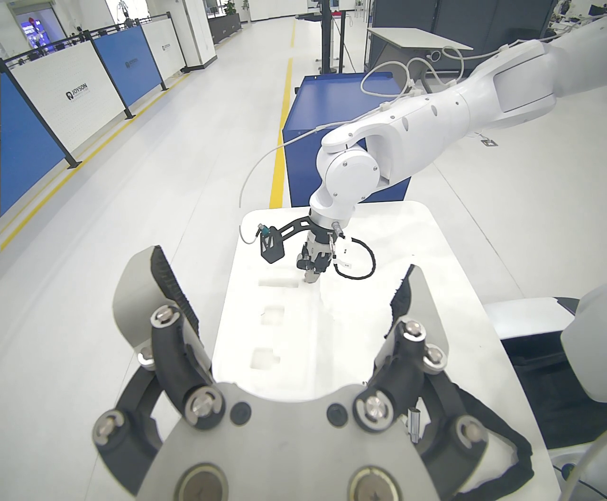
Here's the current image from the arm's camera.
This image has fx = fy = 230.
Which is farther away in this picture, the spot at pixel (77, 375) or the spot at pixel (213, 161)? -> the spot at pixel (213, 161)
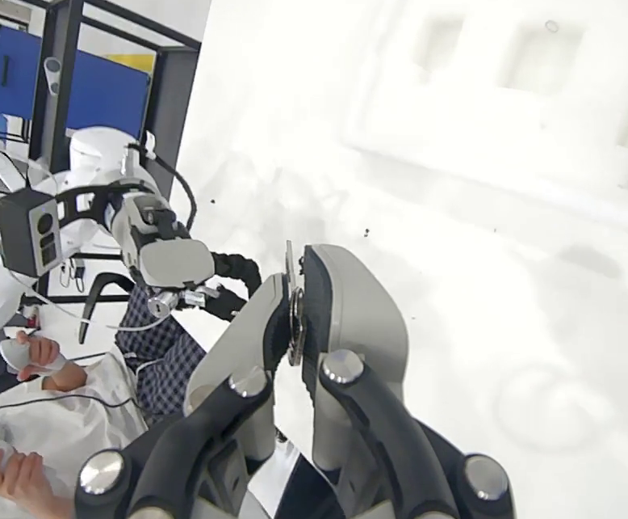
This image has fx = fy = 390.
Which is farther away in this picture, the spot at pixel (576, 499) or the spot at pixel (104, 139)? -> the spot at pixel (104, 139)
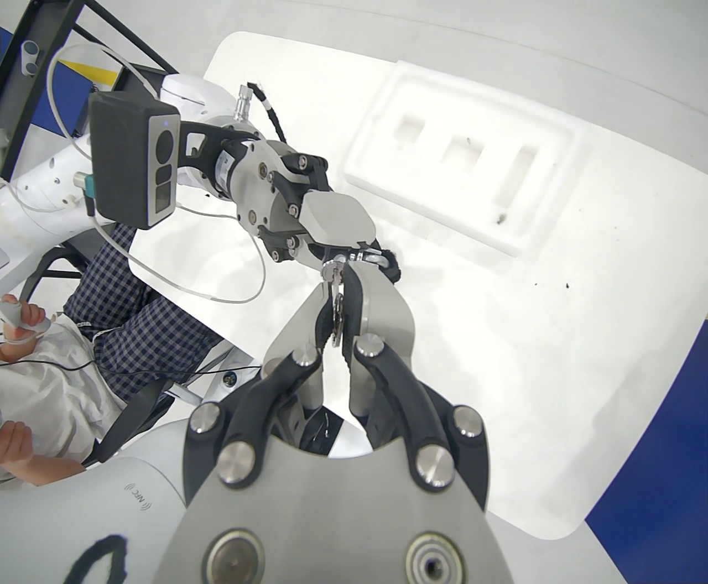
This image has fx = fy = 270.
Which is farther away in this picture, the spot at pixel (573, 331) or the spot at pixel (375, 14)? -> the spot at pixel (375, 14)
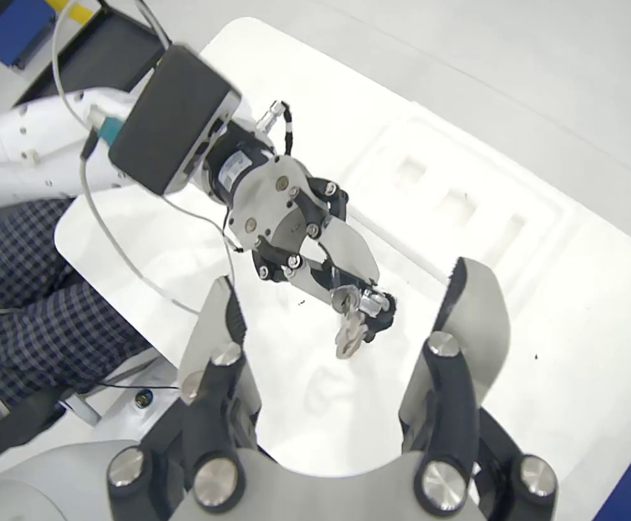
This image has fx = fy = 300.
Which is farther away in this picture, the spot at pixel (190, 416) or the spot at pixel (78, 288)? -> the spot at pixel (78, 288)
